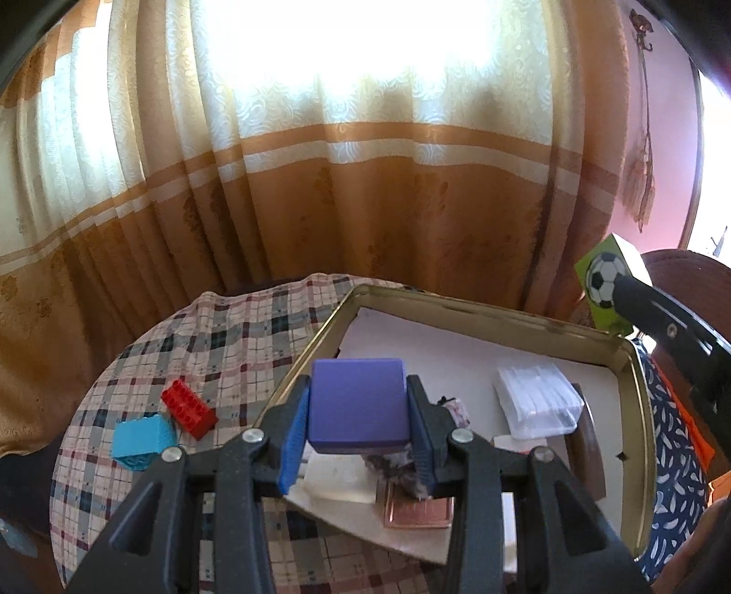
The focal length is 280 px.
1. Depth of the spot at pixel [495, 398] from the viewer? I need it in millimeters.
205
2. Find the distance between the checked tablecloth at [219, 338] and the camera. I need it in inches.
12.0
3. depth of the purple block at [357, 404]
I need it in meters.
0.102
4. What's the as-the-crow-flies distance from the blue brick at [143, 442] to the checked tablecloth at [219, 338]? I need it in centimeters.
15.9
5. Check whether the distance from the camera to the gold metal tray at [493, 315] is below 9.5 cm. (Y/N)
N.
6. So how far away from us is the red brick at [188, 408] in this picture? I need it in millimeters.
215
